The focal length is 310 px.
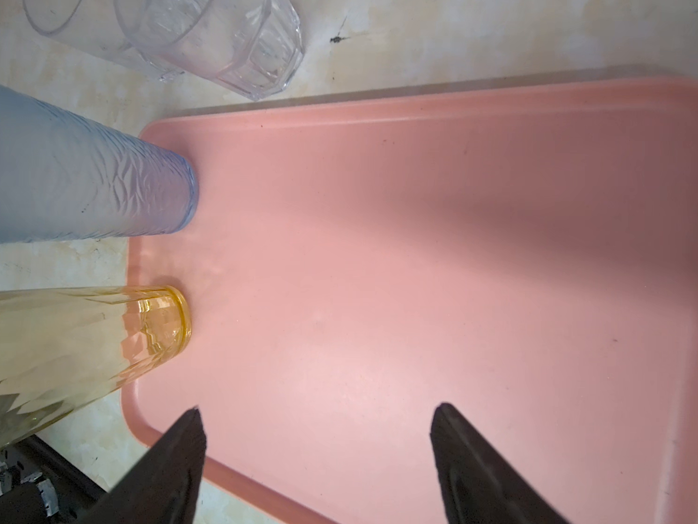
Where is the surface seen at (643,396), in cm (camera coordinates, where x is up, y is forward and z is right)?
(-5.8, 16.7, 13.7)

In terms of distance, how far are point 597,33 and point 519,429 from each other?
0.194 m

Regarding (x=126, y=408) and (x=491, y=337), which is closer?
(x=491, y=337)

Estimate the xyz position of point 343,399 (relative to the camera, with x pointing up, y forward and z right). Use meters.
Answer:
(-0.086, 0.218, -0.005)

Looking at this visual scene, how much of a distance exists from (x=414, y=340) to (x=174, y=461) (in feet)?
0.488

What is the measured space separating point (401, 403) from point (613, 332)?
4.50 inches

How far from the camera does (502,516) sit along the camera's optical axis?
6.8 cm

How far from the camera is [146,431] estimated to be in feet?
0.928

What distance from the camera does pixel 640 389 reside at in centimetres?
16.7

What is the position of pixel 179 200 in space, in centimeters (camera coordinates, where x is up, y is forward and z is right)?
(4.5, 23.3, -13.4)

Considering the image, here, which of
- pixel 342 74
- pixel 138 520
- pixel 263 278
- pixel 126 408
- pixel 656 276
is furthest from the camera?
pixel 126 408

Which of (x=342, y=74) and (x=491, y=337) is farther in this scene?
(x=342, y=74)

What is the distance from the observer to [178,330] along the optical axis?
0.820 feet

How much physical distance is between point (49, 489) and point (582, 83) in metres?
0.563

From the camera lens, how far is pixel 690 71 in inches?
6.07

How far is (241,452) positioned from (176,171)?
21.3 centimetres

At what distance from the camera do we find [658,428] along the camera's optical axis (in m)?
0.166

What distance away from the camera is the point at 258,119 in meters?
0.224

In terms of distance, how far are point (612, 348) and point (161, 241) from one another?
0.317 meters

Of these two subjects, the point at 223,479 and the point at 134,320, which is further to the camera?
the point at 223,479

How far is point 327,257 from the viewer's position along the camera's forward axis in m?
0.215

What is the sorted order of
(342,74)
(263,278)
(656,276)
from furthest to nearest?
(263,278), (342,74), (656,276)

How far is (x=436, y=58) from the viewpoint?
0.187 meters
